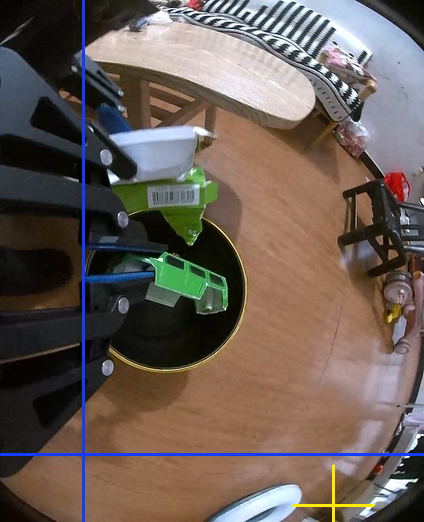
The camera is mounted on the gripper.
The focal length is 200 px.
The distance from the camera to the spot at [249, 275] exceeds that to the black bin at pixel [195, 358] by 13.3 in.
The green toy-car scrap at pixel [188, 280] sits 4.7 in from the camera.
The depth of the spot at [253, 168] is 28.5 in.
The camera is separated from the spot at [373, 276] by 32.6 in.
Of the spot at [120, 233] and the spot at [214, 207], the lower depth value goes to the spot at [120, 233].
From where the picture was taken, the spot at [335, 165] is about 40.3 in away.
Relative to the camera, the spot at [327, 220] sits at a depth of 32.0 in.
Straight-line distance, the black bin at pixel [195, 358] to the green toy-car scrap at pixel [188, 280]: 7.7 in.
